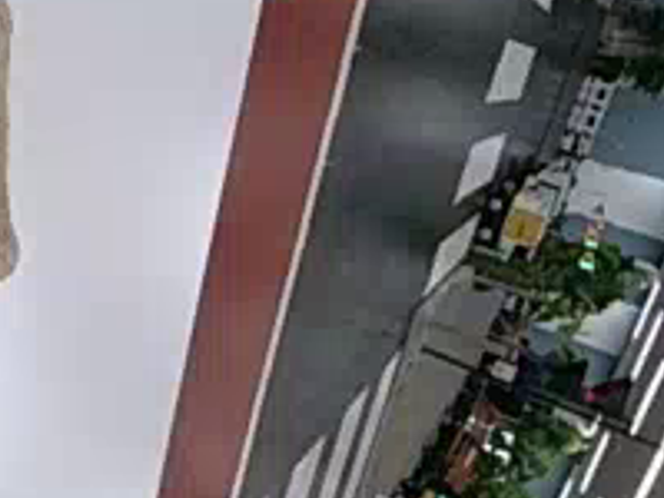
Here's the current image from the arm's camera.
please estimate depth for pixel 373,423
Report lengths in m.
6.75
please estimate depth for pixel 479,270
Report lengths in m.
8.89
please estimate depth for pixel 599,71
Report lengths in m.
13.53
